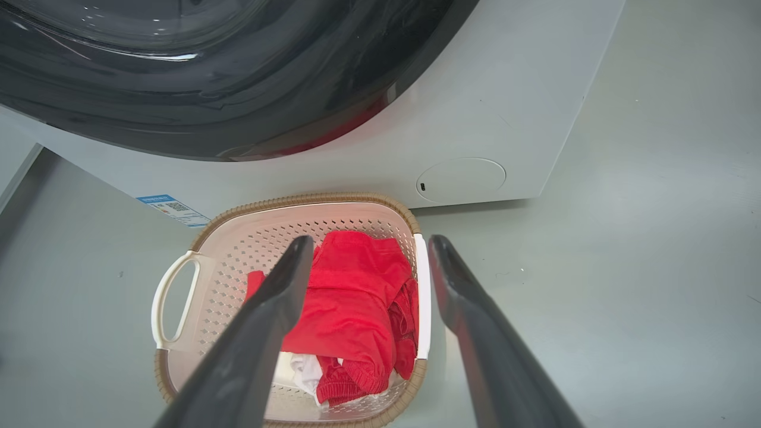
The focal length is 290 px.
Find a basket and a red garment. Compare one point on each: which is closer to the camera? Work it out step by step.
Basket: at (241, 242), depth ≈ 39.8 cm
Red garment: at (355, 327), depth ≈ 28.0 cm
Compare the depths: 28.0 < 39.8
Closer to the camera: red garment
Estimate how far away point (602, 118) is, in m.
0.438
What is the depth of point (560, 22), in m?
0.217
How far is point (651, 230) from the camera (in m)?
0.358
